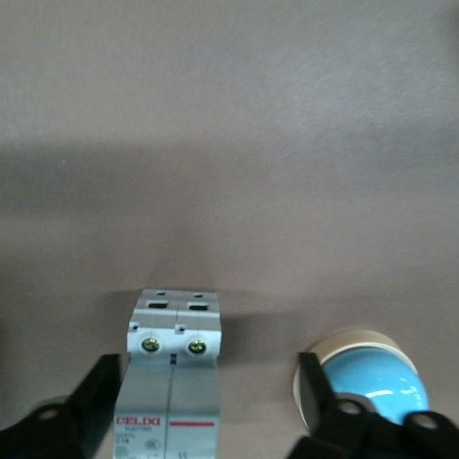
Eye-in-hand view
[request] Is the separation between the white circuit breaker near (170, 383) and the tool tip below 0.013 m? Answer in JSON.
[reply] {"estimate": false}
